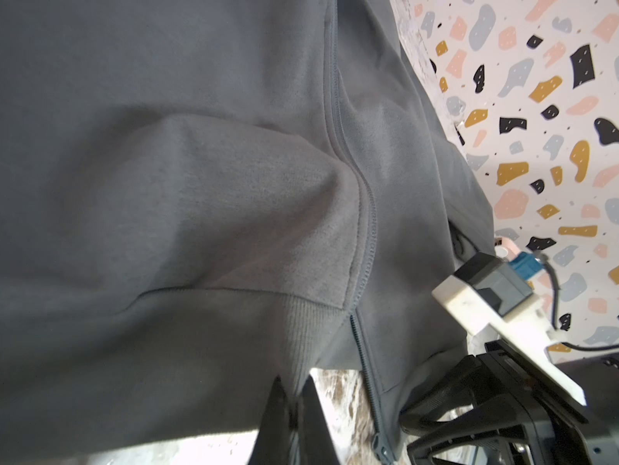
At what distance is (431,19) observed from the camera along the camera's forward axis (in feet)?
1.819

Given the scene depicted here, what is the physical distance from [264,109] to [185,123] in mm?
57

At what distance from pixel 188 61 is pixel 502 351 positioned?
28.8 cm

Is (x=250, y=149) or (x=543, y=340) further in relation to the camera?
(x=543, y=340)

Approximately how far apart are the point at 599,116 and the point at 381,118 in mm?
509

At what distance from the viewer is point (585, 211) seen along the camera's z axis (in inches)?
20.60

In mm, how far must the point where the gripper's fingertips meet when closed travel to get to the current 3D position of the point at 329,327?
28

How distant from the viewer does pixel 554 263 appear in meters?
0.571

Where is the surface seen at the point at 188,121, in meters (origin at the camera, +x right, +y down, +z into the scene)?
(-0.048, -0.041, 0.102)

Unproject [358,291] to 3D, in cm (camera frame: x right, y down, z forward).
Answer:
(2.1, 2.5, 11.5)

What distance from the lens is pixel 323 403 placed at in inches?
6.85

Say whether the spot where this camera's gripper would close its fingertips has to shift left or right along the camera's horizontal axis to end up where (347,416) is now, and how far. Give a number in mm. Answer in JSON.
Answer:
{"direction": "right", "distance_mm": 36}

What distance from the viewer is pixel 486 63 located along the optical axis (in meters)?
0.532

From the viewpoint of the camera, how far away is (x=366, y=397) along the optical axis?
0.203 metres

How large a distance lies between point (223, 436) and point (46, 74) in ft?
0.536

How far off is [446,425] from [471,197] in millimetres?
319

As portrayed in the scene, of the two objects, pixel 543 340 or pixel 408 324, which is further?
pixel 408 324

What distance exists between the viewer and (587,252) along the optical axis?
53.9 cm

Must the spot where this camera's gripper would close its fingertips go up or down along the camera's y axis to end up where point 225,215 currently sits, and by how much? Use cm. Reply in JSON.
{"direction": "up", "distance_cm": 6.2}

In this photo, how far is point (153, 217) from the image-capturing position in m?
0.091

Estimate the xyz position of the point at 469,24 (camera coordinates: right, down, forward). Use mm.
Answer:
(293, -360, 528)

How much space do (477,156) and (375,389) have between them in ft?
1.821

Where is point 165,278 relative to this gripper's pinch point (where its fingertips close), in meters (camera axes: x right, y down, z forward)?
(-0.050, -0.038, 0.008)

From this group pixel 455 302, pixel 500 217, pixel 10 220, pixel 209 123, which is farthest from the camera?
pixel 500 217

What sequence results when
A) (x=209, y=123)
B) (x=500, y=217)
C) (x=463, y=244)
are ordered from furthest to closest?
(x=500, y=217) > (x=463, y=244) > (x=209, y=123)

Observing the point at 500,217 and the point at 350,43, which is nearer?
the point at 350,43

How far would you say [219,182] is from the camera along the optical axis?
110 mm
